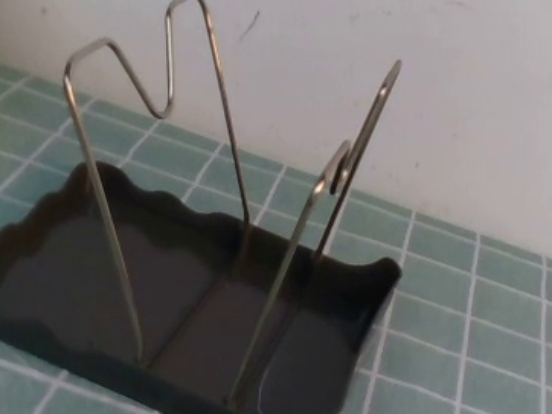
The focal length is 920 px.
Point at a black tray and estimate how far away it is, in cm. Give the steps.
Pixel: (40, 289)
Edges: (18, 225), (352, 370)
Size in pixels = sqrt((352 - 18)^2 + (370 - 225)^2) = 364 px
Actual size ≈ 19.7 cm
Depth = focal length * actual size / size in pixels = 920 * 19.7 / 364 = 49.8 cm
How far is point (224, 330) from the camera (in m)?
0.490
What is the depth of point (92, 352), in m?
0.436
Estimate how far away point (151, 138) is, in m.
0.625
